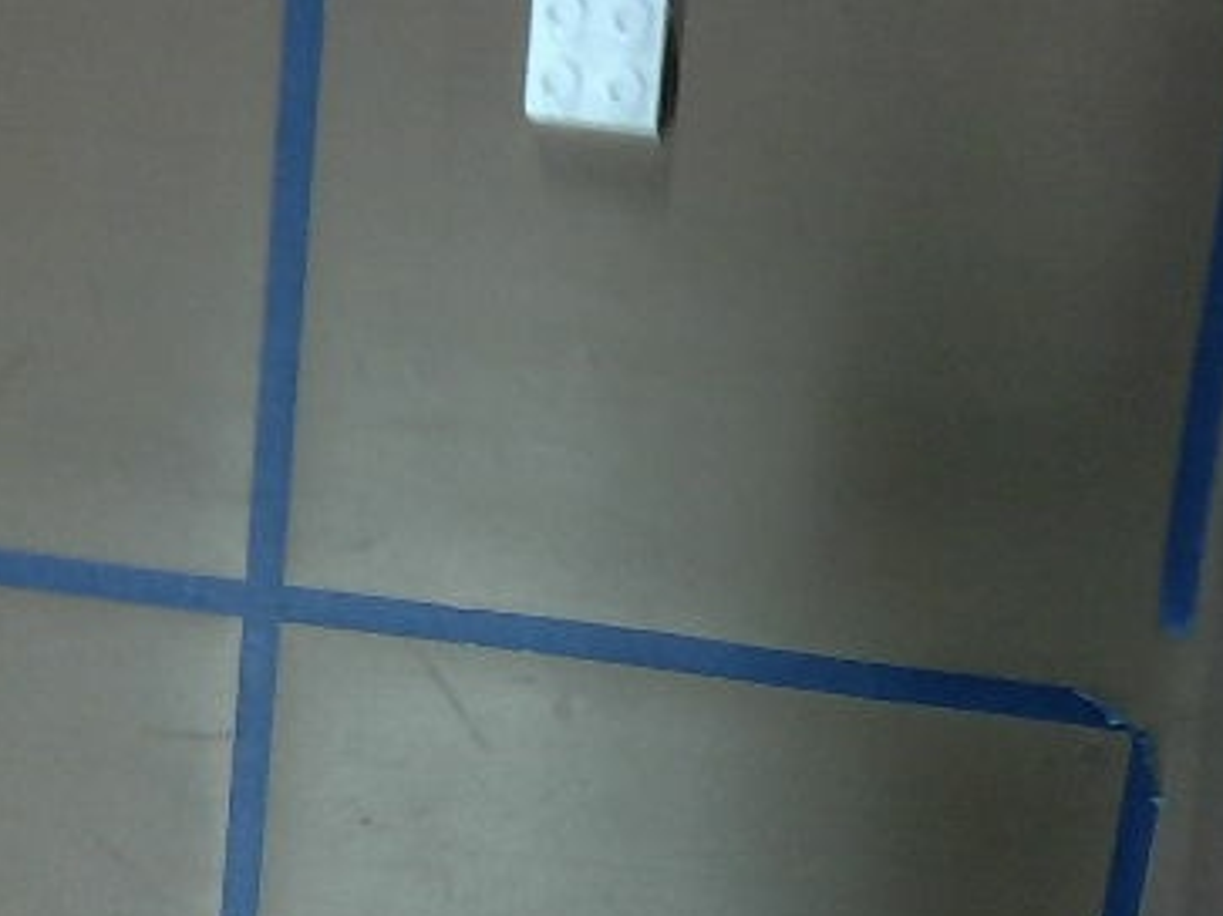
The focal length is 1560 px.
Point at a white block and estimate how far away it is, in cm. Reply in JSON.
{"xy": [598, 48], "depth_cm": 34.8}
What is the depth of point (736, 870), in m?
0.379
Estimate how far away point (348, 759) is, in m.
0.375
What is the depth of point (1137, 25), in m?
0.348
